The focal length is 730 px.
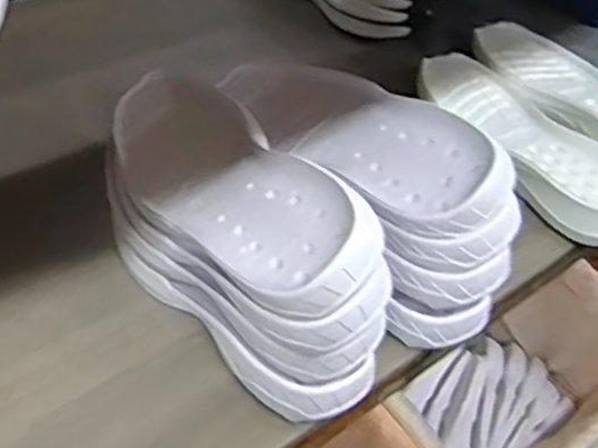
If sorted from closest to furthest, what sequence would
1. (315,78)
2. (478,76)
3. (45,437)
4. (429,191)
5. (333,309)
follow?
(333,309) → (45,437) → (429,191) → (315,78) → (478,76)

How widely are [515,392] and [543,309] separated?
0.161 m

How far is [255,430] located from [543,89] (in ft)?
1.702

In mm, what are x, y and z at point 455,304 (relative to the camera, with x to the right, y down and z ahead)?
(111, 57, 520)

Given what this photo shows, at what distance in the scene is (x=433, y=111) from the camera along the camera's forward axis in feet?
1.823

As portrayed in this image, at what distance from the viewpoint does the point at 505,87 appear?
0.793 m

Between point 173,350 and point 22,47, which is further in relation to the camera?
point 22,47

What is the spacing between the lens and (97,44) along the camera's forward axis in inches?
32.68

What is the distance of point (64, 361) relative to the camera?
1.672ft

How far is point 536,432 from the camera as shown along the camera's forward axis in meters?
1.234

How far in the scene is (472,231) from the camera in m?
0.487

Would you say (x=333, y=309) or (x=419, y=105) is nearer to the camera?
(x=333, y=309)

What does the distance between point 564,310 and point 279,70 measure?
84.3cm

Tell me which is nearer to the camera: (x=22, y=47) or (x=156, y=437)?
(x=156, y=437)

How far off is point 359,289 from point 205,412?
0.147 m

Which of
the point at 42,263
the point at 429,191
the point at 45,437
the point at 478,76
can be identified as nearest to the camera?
the point at 45,437

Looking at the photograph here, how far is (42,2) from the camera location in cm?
87.2

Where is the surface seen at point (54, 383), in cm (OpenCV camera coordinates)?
(-16.6, 10.8, 49.7)

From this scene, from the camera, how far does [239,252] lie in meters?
0.480

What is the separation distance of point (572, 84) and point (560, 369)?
2.283 feet

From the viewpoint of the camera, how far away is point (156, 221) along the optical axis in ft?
1.731

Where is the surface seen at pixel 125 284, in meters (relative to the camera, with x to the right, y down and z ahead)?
(-0.132, 0.046, 0.559)

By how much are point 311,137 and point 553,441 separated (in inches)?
27.86
